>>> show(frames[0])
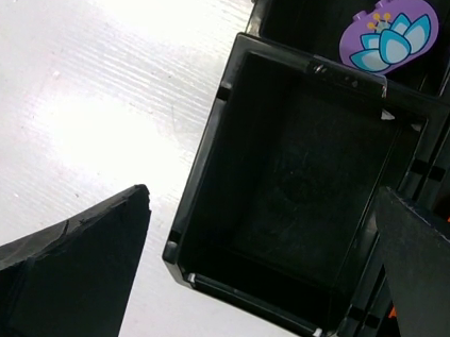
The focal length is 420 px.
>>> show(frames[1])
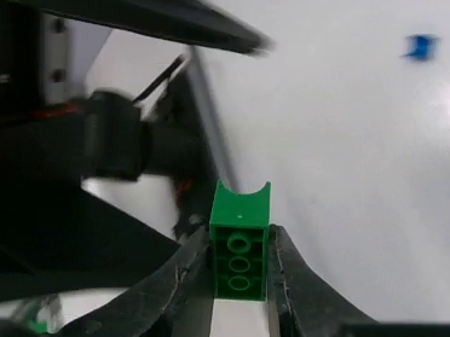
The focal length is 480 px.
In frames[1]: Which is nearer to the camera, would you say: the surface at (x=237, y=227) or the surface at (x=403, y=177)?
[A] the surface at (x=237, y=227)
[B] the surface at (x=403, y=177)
A

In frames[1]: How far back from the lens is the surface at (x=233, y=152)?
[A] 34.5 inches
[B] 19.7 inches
B

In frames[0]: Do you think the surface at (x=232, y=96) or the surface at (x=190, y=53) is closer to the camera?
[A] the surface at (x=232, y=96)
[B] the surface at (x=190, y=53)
A

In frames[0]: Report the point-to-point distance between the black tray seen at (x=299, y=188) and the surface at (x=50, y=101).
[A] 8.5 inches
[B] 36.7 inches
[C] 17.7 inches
A

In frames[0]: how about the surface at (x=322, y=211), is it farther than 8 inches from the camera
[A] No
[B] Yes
B

